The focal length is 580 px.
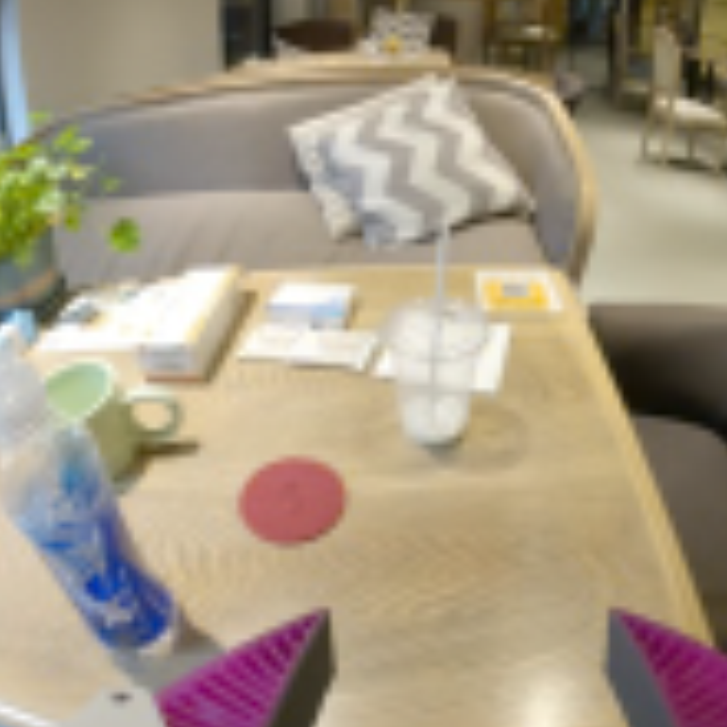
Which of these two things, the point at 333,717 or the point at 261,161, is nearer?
the point at 333,717

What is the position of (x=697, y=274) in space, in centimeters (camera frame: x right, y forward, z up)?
(138.1, 212.2, 40.1)

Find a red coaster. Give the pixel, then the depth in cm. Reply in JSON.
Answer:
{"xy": [294, 505], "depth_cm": 46.4}

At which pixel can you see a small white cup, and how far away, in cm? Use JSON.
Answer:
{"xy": [432, 406], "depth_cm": 47.0}

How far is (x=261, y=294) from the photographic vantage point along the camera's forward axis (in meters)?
0.729

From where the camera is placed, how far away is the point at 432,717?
1.027 feet

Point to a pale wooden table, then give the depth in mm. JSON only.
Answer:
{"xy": [426, 558], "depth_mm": 413}

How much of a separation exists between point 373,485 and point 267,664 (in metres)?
0.368

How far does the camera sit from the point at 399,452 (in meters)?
0.507

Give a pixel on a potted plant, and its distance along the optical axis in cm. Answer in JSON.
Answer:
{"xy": [16, 208], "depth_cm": 62.8}

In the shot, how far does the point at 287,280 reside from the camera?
0.746 meters

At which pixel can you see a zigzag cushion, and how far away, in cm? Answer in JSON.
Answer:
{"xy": [413, 155], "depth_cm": 133.2}

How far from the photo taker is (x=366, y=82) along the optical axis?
161.9 centimetres

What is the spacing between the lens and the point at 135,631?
33.3 cm

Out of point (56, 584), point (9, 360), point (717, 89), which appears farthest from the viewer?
point (717, 89)

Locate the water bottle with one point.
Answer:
(76, 505)

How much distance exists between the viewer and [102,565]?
11.53 inches

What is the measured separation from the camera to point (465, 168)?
4.281ft

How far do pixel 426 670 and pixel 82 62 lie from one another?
100.46 inches

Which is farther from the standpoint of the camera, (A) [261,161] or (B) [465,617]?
(A) [261,161]

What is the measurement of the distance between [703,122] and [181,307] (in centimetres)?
365.2

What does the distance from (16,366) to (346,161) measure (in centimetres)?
125.2

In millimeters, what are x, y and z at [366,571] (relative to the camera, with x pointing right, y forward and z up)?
(-1, 410, -153)
